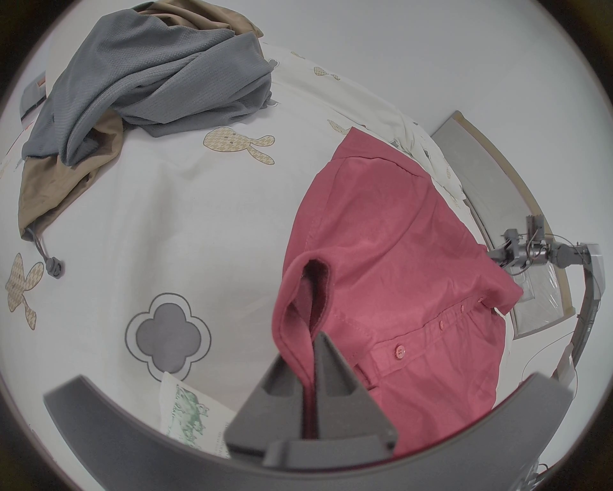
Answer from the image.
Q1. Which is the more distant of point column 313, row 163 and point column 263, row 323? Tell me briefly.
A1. Point column 313, row 163 is further away.

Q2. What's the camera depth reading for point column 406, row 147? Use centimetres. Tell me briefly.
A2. 46.7 cm, roughly.

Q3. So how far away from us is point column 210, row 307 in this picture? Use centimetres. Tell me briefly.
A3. About 8.4 cm.

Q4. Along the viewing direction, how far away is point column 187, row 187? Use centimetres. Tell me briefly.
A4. Roughly 10.5 cm from the viewpoint.

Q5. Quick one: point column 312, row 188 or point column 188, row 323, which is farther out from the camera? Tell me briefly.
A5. It's point column 312, row 188.

